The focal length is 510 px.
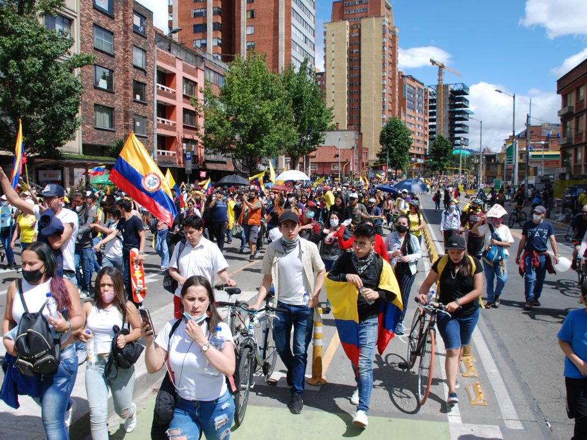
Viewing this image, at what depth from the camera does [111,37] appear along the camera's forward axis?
3430 centimetres

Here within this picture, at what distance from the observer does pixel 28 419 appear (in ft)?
14.2

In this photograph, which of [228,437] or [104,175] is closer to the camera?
[228,437]

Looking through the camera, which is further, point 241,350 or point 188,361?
point 241,350

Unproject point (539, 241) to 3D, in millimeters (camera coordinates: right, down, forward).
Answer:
(4277, 380, 8836)

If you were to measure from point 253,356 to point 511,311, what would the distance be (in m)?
5.80

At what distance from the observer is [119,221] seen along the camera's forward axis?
797 centimetres

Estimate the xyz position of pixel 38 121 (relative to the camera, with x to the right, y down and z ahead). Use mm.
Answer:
(-9810, -3815, 19378)

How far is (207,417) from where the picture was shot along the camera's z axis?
3.17 meters

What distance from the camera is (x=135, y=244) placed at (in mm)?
7751

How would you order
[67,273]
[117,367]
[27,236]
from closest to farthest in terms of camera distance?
[117,367] < [67,273] < [27,236]

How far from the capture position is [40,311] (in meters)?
3.41

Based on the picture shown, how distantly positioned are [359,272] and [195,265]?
178cm

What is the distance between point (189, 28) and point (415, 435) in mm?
74483

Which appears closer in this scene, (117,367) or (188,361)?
(188,361)

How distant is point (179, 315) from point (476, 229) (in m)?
6.00

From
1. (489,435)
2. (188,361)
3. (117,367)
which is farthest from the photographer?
(489,435)

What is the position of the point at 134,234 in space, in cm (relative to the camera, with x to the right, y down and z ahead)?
(-244, 22, 772)

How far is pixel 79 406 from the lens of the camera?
14.8ft

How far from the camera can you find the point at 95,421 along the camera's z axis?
370cm

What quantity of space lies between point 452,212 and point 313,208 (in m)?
3.71

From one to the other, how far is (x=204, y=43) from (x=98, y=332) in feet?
238

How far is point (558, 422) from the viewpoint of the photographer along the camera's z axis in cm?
477
